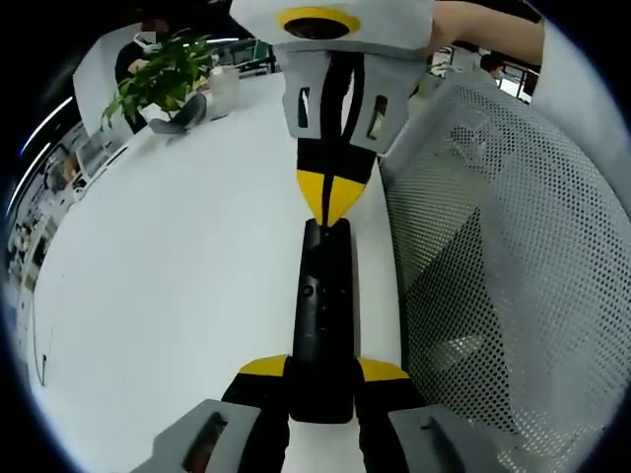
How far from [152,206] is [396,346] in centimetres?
34.9

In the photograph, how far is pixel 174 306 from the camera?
5.75 inches

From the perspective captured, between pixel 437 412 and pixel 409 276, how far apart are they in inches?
5.14

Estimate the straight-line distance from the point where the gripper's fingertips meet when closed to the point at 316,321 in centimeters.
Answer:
1.1

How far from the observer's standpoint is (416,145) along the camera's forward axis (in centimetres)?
19.5

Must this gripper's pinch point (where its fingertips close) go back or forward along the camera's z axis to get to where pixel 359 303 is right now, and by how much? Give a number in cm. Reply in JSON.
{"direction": "forward", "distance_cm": 2.2}

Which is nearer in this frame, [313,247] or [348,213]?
[313,247]

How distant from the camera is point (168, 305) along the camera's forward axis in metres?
0.15

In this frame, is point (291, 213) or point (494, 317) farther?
point (291, 213)

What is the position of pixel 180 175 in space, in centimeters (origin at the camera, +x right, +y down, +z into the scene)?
(-23.6, -12.4, 26.0)

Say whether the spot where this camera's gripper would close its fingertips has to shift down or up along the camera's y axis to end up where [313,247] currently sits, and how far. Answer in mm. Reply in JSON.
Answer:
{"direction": "up", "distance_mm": 54}

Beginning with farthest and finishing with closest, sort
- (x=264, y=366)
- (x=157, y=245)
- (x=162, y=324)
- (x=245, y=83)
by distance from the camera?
1. (x=245, y=83)
2. (x=157, y=245)
3. (x=162, y=324)
4. (x=264, y=366)

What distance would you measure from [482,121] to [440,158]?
0.198 ft

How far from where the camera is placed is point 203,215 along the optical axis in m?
0.21

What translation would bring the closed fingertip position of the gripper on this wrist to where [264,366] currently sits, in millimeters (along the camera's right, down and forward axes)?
(-28, 5, -36)

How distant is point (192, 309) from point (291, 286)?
0.09 meters

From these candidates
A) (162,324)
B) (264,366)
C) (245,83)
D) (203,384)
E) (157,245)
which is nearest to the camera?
(264,366)

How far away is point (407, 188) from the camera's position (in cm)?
20.0

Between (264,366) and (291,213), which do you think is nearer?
(264,366)

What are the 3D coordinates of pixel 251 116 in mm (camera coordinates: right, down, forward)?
(-172, -313, 383)

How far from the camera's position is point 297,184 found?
22.7 centimetres

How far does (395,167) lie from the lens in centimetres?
22.3

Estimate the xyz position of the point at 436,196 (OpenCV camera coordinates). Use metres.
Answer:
(0.100, -0.051, 0.166)

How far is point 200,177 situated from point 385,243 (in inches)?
10.49

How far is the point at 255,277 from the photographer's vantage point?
16.4cm

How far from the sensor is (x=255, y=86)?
659 millimetres

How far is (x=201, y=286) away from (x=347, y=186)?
14.6cm
